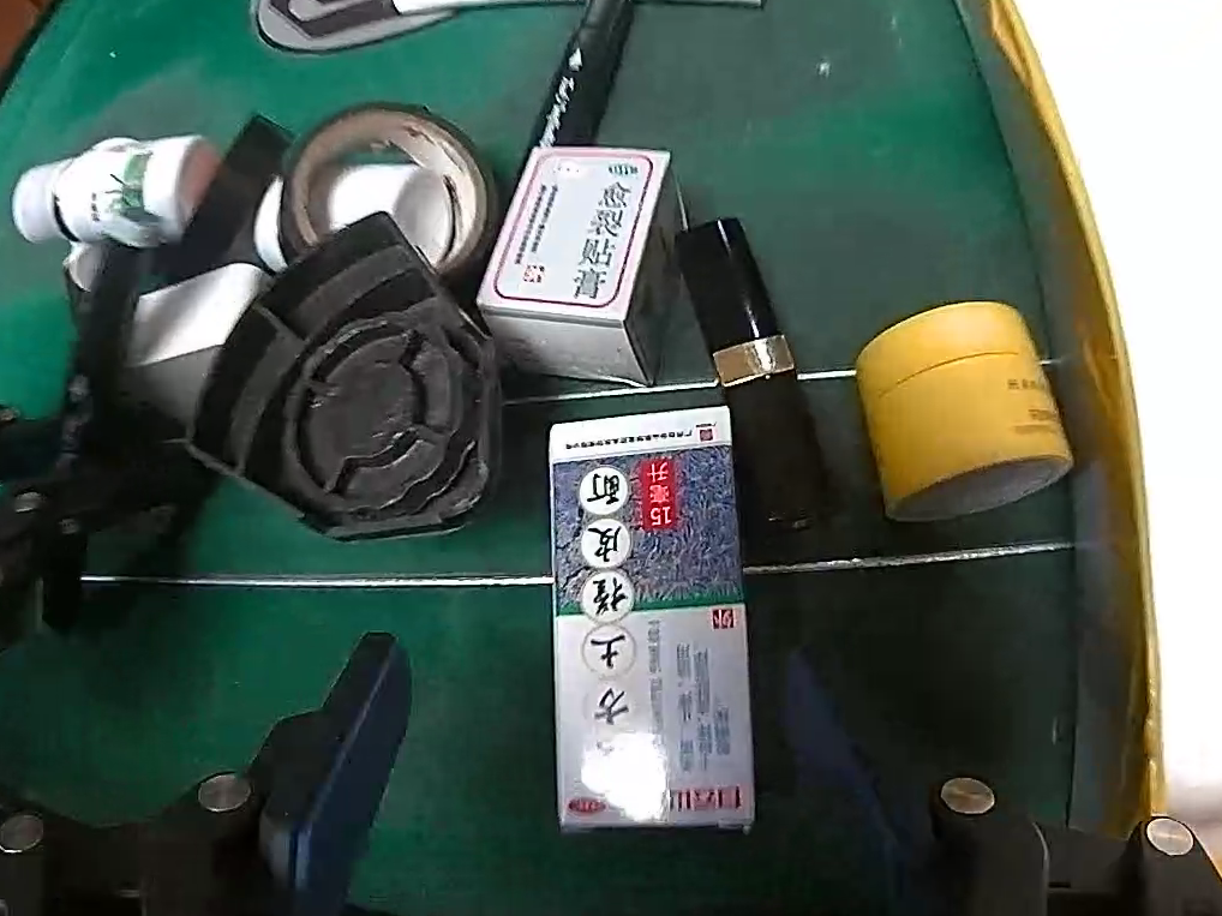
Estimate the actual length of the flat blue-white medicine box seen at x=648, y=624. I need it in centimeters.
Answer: 7.4 cm
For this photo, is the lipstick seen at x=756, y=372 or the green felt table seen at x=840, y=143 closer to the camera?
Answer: the lipstick
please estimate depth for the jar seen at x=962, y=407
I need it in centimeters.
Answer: 12.4 cm
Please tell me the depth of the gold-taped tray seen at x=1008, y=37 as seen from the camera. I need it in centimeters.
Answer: 13.5 cm
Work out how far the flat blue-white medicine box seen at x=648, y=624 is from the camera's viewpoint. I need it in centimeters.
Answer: 12.7 cm
